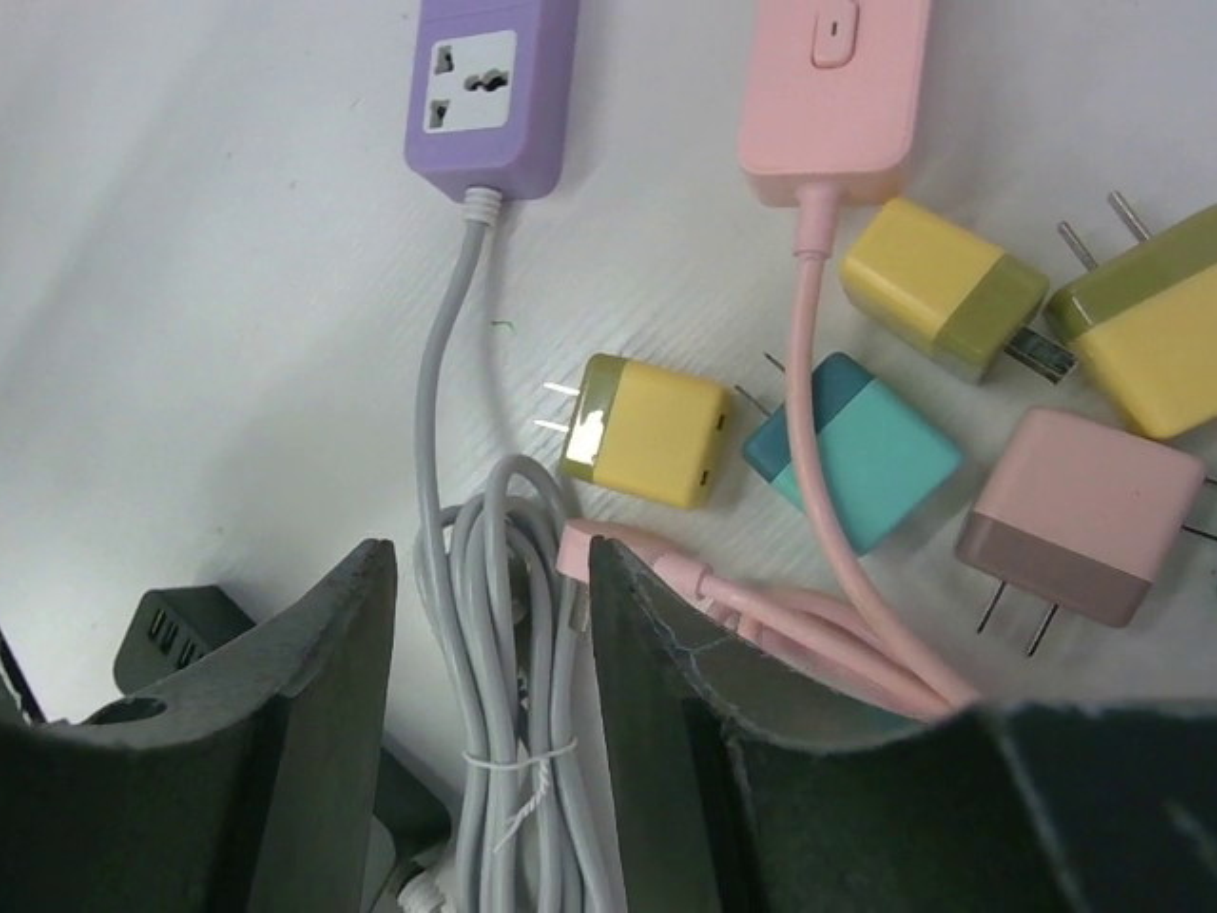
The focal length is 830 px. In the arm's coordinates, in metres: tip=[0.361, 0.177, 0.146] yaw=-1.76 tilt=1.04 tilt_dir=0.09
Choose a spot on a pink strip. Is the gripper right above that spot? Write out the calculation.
Pink strip: at (833, 86)
Spot straight below the gripper: (669, 542)
Error right in the image ≈ 0.058 m
Error up in the image ≈ 0.120 m
Image right, in the arm's axes = (cos(yaw), sin(yaw)) = (cos(-1.76), sin(-1.76)) = (-0.188, -0.982)
Image up, in the arm's axes = (-sin(yaw), cos(yaw)) = (0.982, -0.188)
Move = error right × image right + error up × image up = 0.058 × (-0.188, -0.982) + 0.120 × (0.982, -0.188) = (0.107, -0.080) m
Target = tip + move = (0.361, 0.177) + (0.107, -0.080) = (0.468, 0.097) m
Distance to move = √(0.107² + (-0.080)²) = 0.134 m
Lined up (within 0.02 m)? 0.134 ≥ 0.02, so no
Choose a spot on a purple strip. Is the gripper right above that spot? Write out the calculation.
Purple strip: at (491, 86)
Spot straight below the gripper: (669, 542)
Error right in the image ≈ -0.053 m
Error up in the image ≈ 0.158 m
Image right, in the arm's axes = (cos(yaw), sin(yaw)) = (cos(-1.76), sin(-1.76)) = (-0.188, -0.982)
Image up, in the arm's axes = (-sin(yaw), cos(yaw)) = (0.982, -0.188)
Move = error right × image right + error up × image up = -0.053 × (-0.188, -0.982) + 0.158 × (0.982, -0.188) = (0.165, 0.022) m
Target = tip + move = (0.361, 0.177) + (0.165, 0.022) = (0.526, 0.199) m
Distance to move = √(0.165² + 0.022²) = 0.166 m
Lined up (within 0.02 m)? 0.166 ≥ 0.02, so no
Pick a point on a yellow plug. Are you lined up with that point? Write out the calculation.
Yellow plug: at (647, 428)
Spot straight below the gripper: (669, 542)
Error right in the image ≈ 0.000 m
Error up in the image ≈ 0.036 m
Image right, in the arm's axes = (cos(yaw), sin(yaw)) = (cos(-1.76), sin(-1.76)) = (-0.188, -0.982)
Image up, in the arm's axes = (-sin(yaw), cos(yaw)) = (0.982, -0.188)
Move = error right × image right + error up × image up = 0.000 × (-0.188, -0.982) + 0.036 × (0.982, -0.188) = (0.035, -0.007) m
Target = tip + move = (0.361, 0.177) + (0.035, -0.007) = (0.396, 0.170) m
Distance to move = √(0.035² + (-0.007)²) = 0.036 m
Lined up (within 0.02 m)? 0.036 ≥ 0.02, so no
